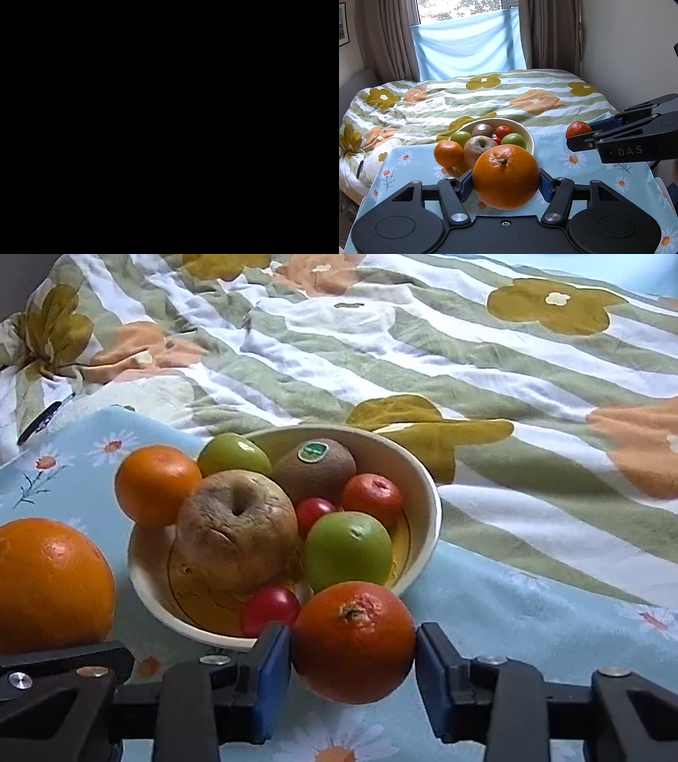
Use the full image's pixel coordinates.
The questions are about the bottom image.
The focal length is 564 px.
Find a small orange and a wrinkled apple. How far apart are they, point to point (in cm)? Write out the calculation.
Small orange: at (157, 486), depth ≈ 33.7 cm
Wrinkled apple: at (237, 529), depth ≈ 30.8 cm
Gap across the image ≈ 6.2 cm
Depth gap = 33.7 - 30.8 = 2.9 cm
Straight-line distance = √(gap across the image² + depth gap²) = √(6.2² + 2.9²) = 6.8 cm
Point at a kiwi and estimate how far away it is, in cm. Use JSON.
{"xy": [316, 465], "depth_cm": 37.9}
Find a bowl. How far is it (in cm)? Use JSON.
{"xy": [419, 522], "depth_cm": 35.5}
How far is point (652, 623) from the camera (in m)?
0.306
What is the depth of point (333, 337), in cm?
104.3
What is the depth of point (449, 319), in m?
1.030
